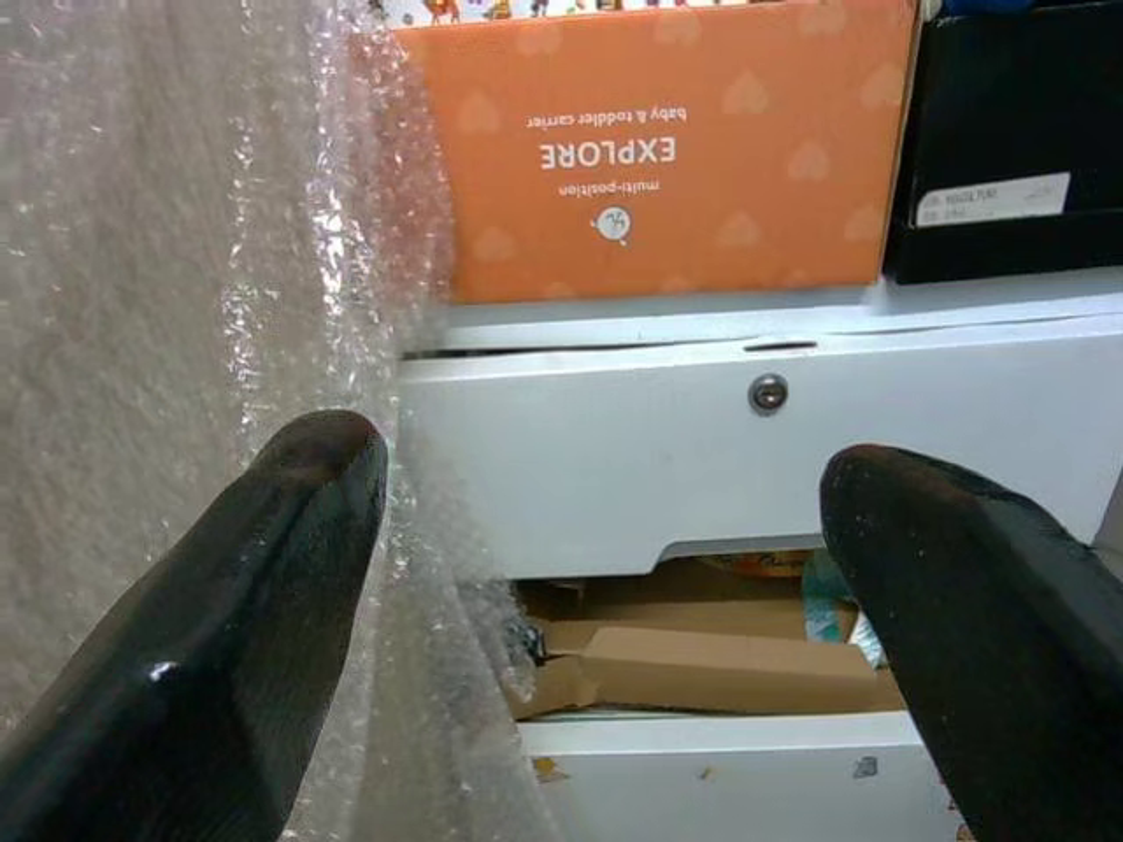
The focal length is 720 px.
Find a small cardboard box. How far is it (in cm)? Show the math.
Location: (660, 149)
Edge pixels: (446, 162), (898, 138)
Size in pixels = sqrt((898 - 446)^2 + (162 - 138)^2) = 453 px
Actual size ≈ 21.9 cm
Distance = focal length * actual size / size in pixels = 720 * 21.9 / 453 = 34.8 cm
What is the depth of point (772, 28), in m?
0.32
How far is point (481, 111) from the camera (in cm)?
33.9
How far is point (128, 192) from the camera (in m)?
0.18
